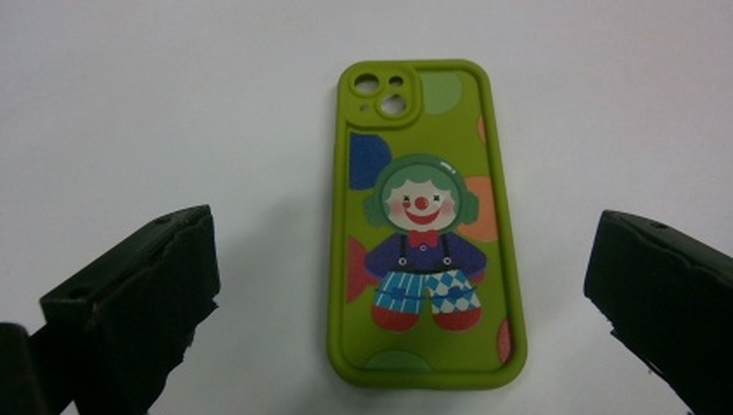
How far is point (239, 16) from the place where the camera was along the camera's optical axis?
0.731ft

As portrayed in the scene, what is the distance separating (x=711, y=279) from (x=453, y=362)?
0.09m

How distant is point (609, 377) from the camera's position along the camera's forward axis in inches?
5.76

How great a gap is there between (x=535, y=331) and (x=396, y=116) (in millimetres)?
111

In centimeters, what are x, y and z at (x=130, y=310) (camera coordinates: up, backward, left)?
(-1.7, -6.2, 3.9)

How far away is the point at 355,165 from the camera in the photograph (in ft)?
0.56

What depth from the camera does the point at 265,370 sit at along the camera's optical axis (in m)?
0.15

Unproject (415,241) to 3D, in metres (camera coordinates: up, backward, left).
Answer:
(-0.014, -0.156, -0.020)

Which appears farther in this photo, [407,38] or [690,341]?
[407,38]

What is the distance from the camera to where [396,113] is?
0.18 meters

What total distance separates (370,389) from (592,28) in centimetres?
22.1

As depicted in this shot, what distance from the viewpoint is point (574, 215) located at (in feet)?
0.56

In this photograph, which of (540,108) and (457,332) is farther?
(540,108)

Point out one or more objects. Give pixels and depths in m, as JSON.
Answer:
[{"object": "case", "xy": [422, 225], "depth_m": 0.158}]

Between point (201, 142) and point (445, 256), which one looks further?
point (201, 142)

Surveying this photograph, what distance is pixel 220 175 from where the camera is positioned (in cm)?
18.5

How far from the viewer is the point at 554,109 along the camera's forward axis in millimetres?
191

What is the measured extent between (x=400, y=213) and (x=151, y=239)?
10.4 centimetres
